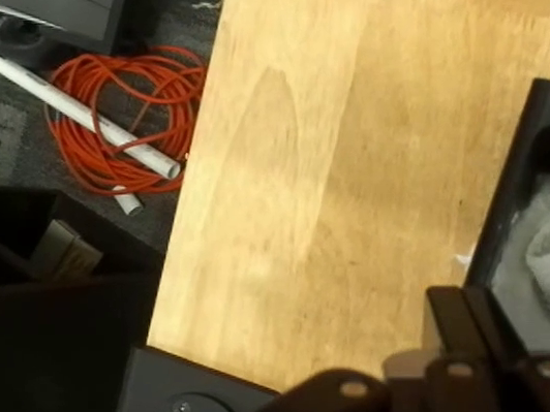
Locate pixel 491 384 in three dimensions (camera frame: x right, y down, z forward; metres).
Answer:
(0.035, 0.029, 0.120)

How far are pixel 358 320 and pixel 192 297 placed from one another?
0.082 meters

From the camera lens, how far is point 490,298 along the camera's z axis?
6.13 inches

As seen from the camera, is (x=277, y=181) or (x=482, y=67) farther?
(x=277, y=181)

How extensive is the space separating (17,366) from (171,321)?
727 mm

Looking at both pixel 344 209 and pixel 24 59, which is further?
pixel 24 59

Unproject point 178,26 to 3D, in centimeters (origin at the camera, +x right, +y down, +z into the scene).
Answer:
(-16.5, -31.1, 133.8)

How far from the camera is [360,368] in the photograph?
0.332 metres

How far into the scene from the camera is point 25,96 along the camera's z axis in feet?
4.886

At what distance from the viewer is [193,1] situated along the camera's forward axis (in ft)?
4.420

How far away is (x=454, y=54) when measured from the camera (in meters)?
0.319

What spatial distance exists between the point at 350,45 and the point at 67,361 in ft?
2.967

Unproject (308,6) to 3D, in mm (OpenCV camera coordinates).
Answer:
(16, -90, 345)

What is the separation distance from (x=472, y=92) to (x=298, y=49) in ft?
0.269

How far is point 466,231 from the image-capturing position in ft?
1.036

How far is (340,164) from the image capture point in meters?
0.337

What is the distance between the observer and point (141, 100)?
1.375 m

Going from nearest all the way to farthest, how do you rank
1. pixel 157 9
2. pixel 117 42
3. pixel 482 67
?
pixel 482 67 < pixel 117 42 < pixel 157 9

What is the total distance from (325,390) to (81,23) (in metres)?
1.154

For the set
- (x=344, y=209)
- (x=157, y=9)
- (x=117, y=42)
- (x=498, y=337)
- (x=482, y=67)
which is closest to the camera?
(x=498, y=337)

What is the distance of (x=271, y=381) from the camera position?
348 mm

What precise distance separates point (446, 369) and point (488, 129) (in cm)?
20.7

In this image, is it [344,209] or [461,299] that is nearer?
[461,299]
